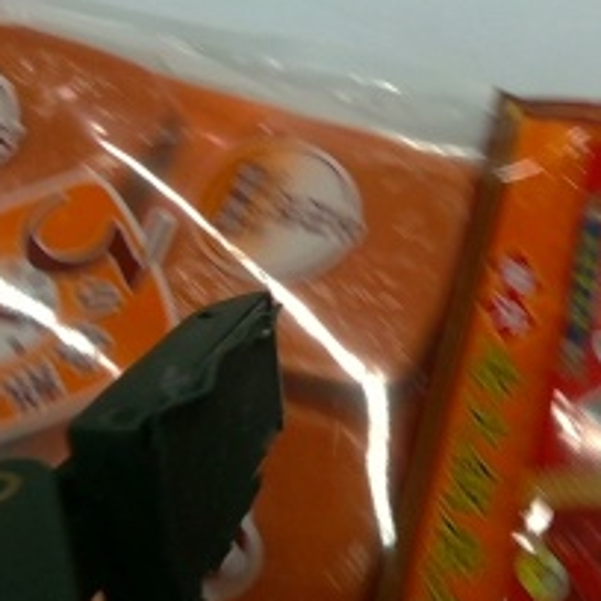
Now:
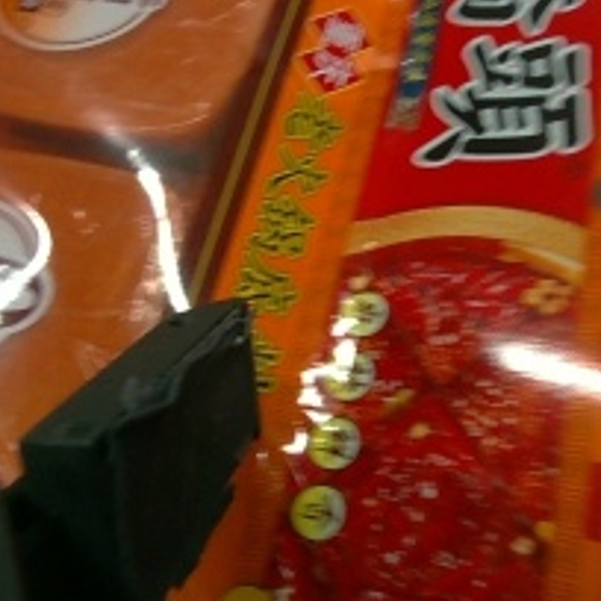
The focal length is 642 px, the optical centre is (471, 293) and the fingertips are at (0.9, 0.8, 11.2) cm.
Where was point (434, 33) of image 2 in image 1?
[596, 277]
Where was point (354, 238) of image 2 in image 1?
[534, 495]
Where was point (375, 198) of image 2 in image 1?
[548, 451]
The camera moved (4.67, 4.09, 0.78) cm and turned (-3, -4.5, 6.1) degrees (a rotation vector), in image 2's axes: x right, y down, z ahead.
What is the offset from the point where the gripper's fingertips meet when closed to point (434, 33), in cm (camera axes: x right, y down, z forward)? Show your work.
Match in image 1: (596, 277)
Lens distortion: small
Corrected for the turn = (596, 277) rotated by (3, 4.5, -6.1) degrees = (645, 226)
Parallax in x = 645 - 434 = 211 px
Pixels from centre = 645 - 471 = 174 px
Depth = (focal length * move right - pixels from centre * move ahead) / parallax = (642 * 4.67 - 174 * 0.78) / 211 = (2998.14 - 135.72) / 211 = 2862.42 / 211 = 13.6 cm
Right of the camera = (x - centre x) * depth / focal length = (434 - 471) * 13.6 / 642 = -0.8 cm
Down from the camera = (y - centre y) * depth / focal length = (33 - 293) * 13.6 / 642 = -5.5 cm
Offset = (right, down, depth) - fingertips = (-0.8, -5.5, 13.6) - (0.9, 0.8, 11.2) = (-1.7, -6.3, 2.4) cm
If I closed now, would that point be between the fingertips? no
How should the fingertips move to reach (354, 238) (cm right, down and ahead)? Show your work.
Match in image 1: (534, 495)
Lens distortion: small
Corrected for the turn = (534, 495) rotated by (3, 4.5, -6.1) degrees = (603, 450)
Parallax in x = 603 - 354 = 249 px
Pixels from centre = 603 - 471 = 132 px
Depth = (focal length * move right - pixels from centre * move ahead) / parallax = (642 * 4.67 - 132 * 0.78) / 249 = (2998.14 - 102.96) / 249 = 2895.18 / 249 = 11.6 cm
Right of the camera = (x - centre x) * depth / focal length = (354 - 471) * 11.6 / 642 = -2.1 cm
Down from the camera = (y - centre y) * depth / focal length = (238 - 293) * 11.6 / 642 = -1.0 cm
Offset = (right, down, depth) - fingertips = (-2.1, -1.0, 11.6) - (0.9, 0.8, 11.2) = (-3.0, -1.8, 0.4) cm
If I closed now, would that point be between the fingertips? maybe
